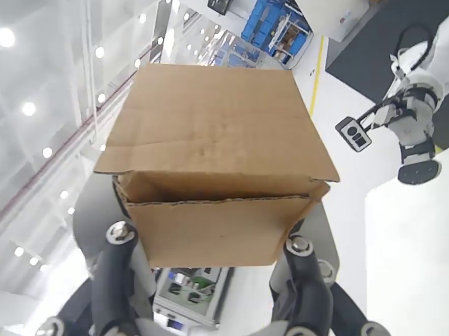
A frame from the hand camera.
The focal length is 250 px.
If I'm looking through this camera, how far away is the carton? 89 mm
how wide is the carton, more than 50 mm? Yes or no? yes
